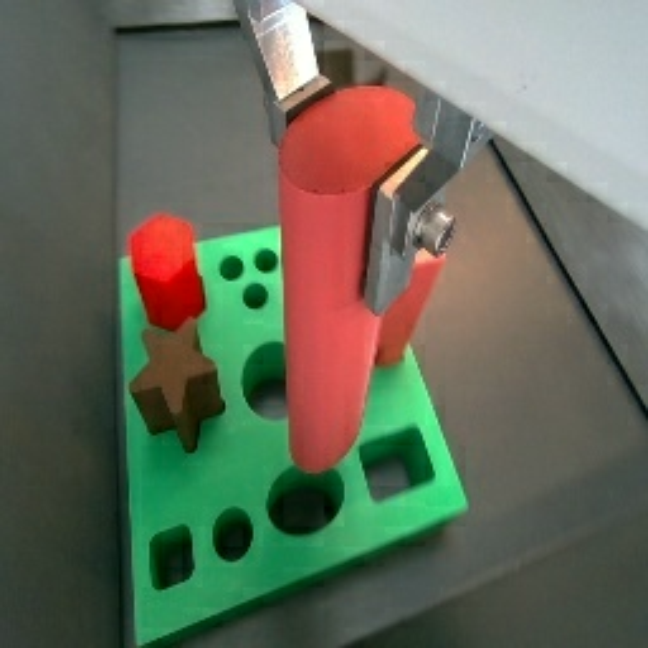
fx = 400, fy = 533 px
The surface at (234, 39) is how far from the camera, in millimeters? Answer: 598 mm.
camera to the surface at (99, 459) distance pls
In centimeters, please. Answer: 30.7 cm.
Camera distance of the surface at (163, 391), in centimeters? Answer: 24.7 cm.
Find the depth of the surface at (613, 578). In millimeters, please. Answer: 260 mm.
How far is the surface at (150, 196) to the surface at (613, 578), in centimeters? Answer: 48.9 cm.
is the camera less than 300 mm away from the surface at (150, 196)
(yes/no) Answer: No.
